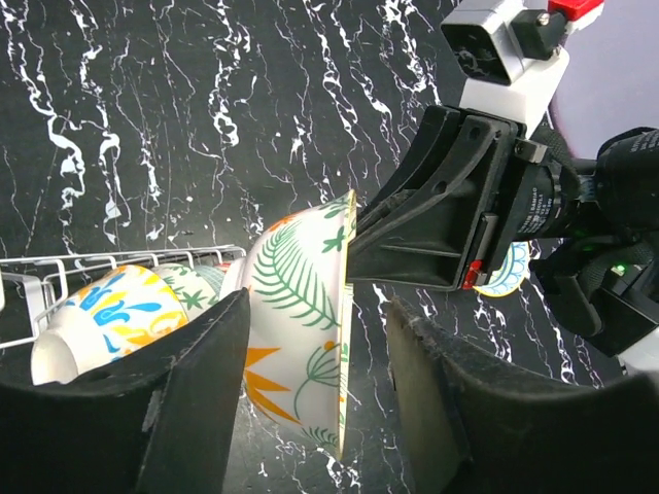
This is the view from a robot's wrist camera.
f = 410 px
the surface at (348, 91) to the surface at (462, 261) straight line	38.4 centimeters
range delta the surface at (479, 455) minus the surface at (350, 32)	-49.5 centimeters
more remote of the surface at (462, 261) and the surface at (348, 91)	the surface at (348, 91)
